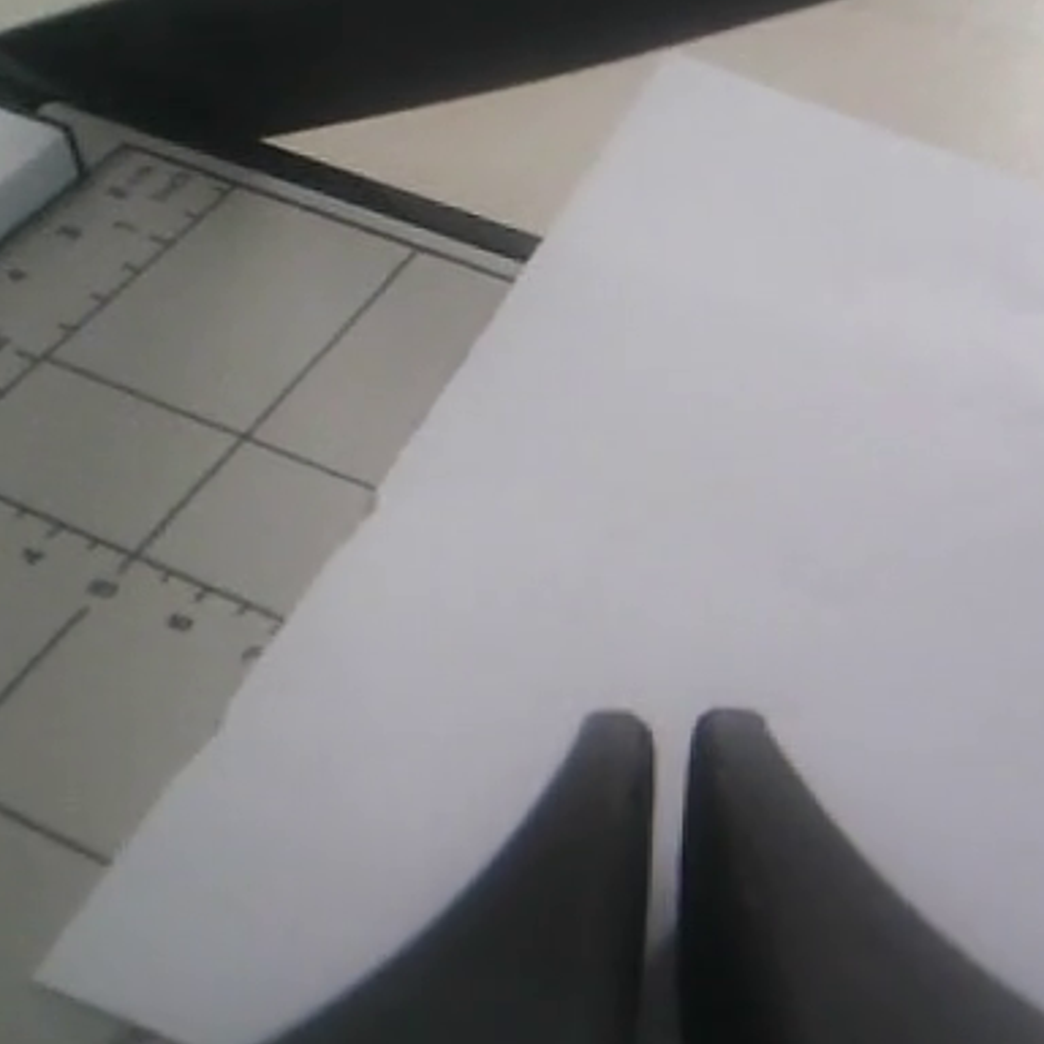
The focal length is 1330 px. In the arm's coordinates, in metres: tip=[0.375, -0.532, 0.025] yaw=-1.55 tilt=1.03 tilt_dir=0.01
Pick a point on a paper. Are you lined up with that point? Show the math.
Paper: pixel (863, 441)
Where the gripper would land, going straight down: (702, 905)
Offset right in the image ≈ 0.021 m
Offset up in the image ≈ 0.062 m
Image right, in the arm's axes = (cos(yaw), sin(yaw)) = (cos(-1.55), sin(-1.55)) = (0.021, -1.000)
Image up, in the arm's axes = (-sin(yaw), cos(yaw)) = (1.000, 0.021)
Move = offset right × image right + offset up × image up = 0.021 × (0.021, -1.000) + 0.062 × (1.000, 0.021) = (0.062, -0.020) m
New position = tip + move = (0.375, -0.532) + (0.062, -0.020) = (0.437, -0.552) m
Length of the move = √(0.062² + (-0.020)²) = 0.065 m
Lined up (within 0.02 m)? 0.065 ≥ 0.02, so no
